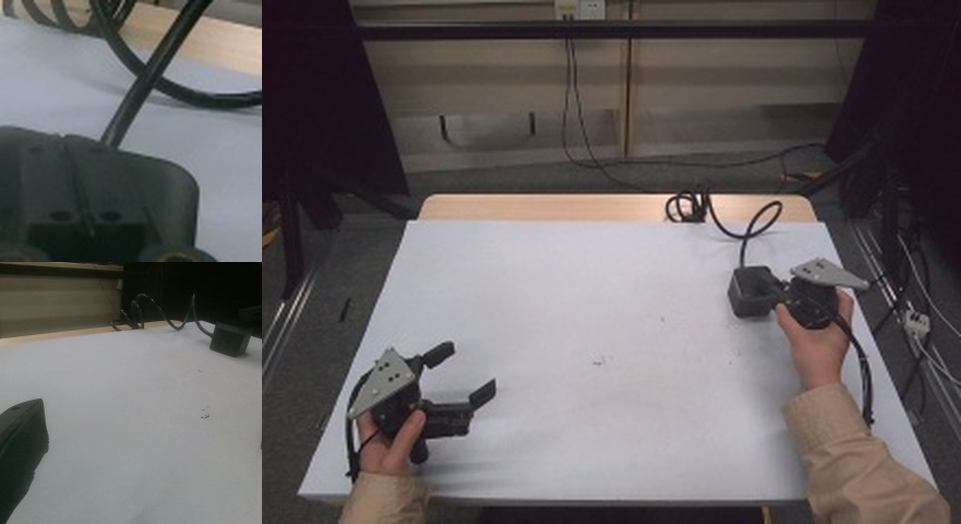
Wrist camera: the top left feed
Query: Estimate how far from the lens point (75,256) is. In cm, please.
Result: Around 8 cm.
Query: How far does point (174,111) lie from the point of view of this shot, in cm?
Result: Around 26 cm.
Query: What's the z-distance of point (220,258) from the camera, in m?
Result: Around 0.20 m.
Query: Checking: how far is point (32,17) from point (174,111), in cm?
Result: Around 11 cm.
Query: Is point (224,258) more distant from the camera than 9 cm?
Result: Yep.
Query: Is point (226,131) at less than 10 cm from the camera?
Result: Nope.
